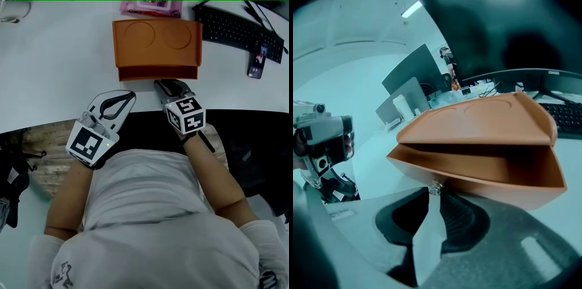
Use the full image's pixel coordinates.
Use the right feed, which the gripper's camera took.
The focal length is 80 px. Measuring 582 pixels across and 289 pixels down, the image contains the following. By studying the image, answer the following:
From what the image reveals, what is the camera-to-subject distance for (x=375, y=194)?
17.8 centimetres

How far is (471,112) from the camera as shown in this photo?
0.458ft

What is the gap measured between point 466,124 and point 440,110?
12.8cm

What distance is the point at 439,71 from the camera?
516mm

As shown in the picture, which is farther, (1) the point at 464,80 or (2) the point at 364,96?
(2) the point at 364,96

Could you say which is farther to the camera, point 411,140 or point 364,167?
point 364,167

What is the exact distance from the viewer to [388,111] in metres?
0.782

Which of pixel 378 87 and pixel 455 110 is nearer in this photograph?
pixel 455 110

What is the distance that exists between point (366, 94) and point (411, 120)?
1309 mm

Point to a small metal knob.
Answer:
[435, 186]

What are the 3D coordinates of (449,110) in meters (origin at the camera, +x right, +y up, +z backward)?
(0.028, 0.078, -0.190)

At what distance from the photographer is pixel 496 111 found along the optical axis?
0.110m

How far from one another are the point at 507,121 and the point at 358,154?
0.966m

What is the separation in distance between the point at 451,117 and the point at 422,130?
0.193 ft

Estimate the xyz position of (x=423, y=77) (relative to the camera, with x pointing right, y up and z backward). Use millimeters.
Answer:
(-106, 529, -577)

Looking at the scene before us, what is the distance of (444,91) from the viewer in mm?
635

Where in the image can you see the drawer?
(480, 168)

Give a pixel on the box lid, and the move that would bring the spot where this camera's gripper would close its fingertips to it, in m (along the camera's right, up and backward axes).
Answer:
(480, 122), offset (0.068, 0.084, -0.001)

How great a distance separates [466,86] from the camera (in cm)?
43.5

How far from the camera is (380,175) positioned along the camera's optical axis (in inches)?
9.40
